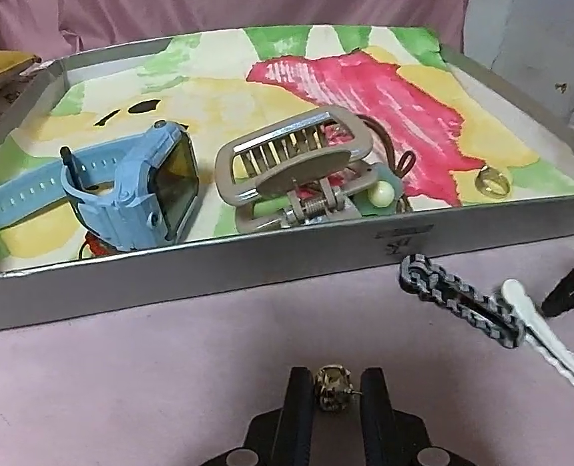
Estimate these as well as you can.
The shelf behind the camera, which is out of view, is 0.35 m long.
Operator: Which is farther out, the point at (x=7, y=203) or the blue watch at (x=129, y=193)?
Robot: point at (x=7, y=203)
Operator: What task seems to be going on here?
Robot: Small accessories seem to be getting picked up and sorted into a tray.
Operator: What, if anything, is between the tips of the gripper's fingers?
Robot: A small, shiny gold-coloured item is between the fingertips.
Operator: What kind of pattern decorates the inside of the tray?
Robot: Irregular multicoloured patches
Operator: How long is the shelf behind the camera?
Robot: The shelf behind the camera is 0.35 m long.
Operator: Which is nearer to the camera, would you say: the black-and-grey braided clip at (x=456, y=300) or the small gold charm at (x=336, y=390)?
Robot: small gold charm
